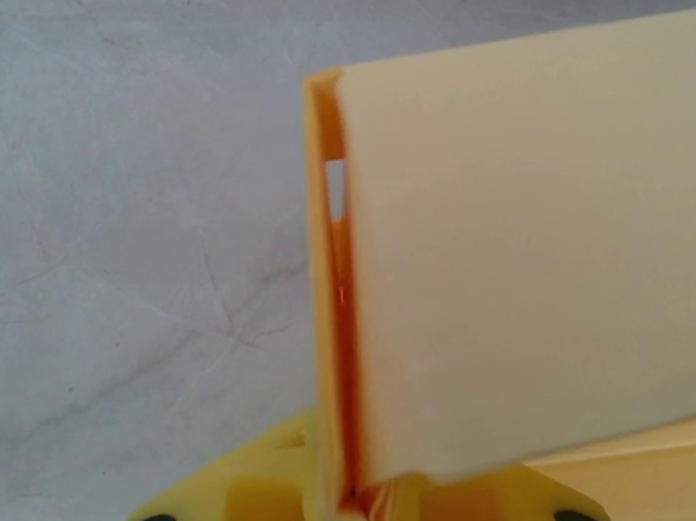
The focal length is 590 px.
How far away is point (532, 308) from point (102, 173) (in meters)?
0.15

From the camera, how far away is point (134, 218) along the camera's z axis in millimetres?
163

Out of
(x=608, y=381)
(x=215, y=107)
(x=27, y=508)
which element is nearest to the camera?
(x=608, y=381)

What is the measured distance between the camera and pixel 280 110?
16.9 cm

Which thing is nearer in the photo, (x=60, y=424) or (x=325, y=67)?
(x=60, y=424)

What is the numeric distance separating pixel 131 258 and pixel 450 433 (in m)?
0.13

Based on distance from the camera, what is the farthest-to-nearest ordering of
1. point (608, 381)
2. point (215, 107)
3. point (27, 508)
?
point (215, 107) > point (27, 508) > point (608, 381)

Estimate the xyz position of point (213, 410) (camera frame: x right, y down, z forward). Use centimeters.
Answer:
(-3.4, 3.8, 15.1)

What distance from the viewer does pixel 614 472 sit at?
13.2cm

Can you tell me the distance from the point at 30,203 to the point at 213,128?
0.183 ft

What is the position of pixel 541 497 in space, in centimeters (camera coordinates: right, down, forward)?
(2.1, 2.6, 6.5)

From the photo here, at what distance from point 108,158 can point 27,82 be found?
3.8 centimetres

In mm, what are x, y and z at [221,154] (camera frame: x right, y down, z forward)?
(-36, -31, 167)

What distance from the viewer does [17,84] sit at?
0.17 m

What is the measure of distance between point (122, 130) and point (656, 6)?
0.543 ft

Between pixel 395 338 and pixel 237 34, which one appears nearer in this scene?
pixel 395 338

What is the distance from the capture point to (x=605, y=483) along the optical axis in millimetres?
132

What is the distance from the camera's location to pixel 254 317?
156mm

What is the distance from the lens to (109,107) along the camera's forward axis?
0.17m

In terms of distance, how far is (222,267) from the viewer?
0.16 m

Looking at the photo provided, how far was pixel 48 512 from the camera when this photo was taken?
0.480 ft

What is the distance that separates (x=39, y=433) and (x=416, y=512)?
0.12 m

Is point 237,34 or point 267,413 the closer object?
point 267,413
